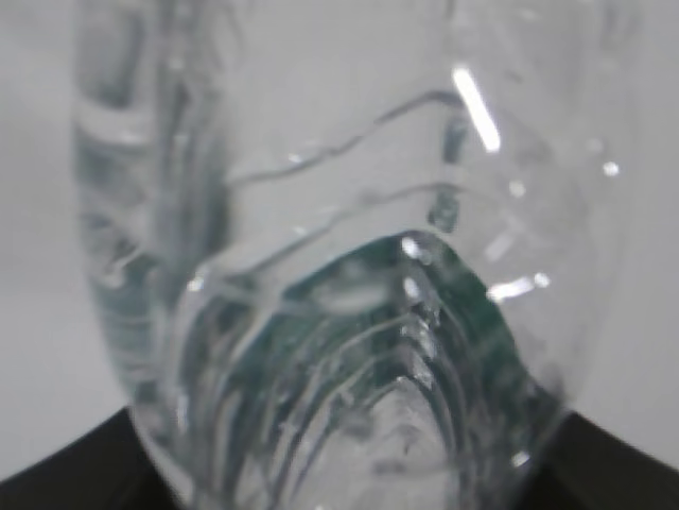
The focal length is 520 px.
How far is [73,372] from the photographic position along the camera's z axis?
0.31 m

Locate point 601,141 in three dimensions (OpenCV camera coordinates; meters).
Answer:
(0.167, -0.060, 0.338)

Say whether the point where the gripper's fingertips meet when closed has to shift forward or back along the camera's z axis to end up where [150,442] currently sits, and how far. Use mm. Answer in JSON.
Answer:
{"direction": "back", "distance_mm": 47}

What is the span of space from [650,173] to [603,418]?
0.513ft

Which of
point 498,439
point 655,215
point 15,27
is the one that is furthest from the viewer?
point 655,215

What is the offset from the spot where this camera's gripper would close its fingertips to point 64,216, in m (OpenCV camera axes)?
(-0.143, -0.035, 0.152)

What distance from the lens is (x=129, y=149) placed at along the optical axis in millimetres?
282

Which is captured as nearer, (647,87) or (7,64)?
(7,64)

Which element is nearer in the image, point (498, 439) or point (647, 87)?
point (498, 439)

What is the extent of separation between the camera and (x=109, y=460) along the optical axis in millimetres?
69

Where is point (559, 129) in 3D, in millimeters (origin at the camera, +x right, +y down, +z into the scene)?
(143, -70, 343)

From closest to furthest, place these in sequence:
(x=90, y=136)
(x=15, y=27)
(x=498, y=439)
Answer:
(x=498, y=439)
(x=15, y=27)
(x=90, y=136)

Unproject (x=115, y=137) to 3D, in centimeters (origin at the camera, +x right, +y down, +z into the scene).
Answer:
(-12.1, -5.2, 27.9)

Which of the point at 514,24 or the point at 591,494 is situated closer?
the point at 591,494

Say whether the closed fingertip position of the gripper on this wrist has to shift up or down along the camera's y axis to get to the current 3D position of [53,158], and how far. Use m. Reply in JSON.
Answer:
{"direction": "up", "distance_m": 0.063}

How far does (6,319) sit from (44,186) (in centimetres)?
7.1

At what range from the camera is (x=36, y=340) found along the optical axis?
0.28 metres

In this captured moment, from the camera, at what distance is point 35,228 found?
26.1 cm

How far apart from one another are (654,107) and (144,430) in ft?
1.19

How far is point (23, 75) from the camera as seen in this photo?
23.2 centimetres

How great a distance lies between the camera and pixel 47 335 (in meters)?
0.29

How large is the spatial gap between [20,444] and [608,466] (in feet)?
1.08

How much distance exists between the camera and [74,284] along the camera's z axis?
292 mm

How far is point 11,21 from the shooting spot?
21.9 cm

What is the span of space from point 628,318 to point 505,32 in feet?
0.65

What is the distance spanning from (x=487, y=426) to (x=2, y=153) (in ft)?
0.78

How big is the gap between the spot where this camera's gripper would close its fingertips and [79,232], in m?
0.21
